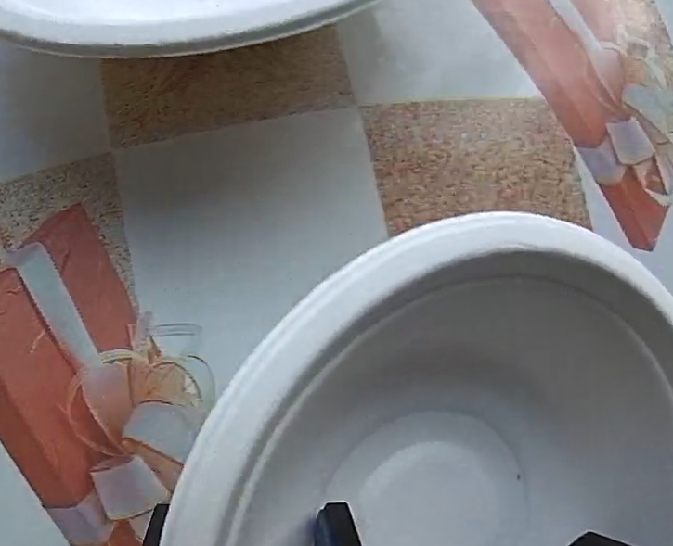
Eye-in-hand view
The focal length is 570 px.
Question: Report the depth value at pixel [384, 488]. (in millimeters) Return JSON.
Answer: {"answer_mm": 114}

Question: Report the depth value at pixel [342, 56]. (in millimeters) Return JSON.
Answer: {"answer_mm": 124}

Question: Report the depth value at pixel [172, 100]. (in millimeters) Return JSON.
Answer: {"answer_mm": 116}

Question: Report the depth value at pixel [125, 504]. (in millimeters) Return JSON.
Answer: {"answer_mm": 103}

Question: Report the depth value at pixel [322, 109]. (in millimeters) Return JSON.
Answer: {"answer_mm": 121}

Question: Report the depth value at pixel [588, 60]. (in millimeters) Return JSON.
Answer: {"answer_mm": 137}

